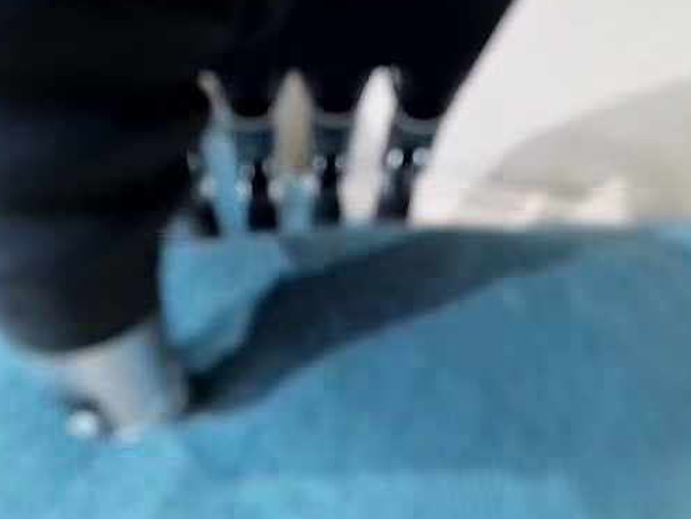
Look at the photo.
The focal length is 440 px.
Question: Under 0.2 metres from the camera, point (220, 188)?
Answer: Yep.

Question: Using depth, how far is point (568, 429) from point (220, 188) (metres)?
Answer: Around 0.101 metres.

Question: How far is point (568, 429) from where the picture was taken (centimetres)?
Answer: Around 10.1 centimetres.

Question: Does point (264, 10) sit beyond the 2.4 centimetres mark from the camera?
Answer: Yep.

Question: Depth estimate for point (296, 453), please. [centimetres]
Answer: 8.9 centimetres or so.

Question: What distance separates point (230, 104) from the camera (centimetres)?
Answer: That's 10.2 centimetres.

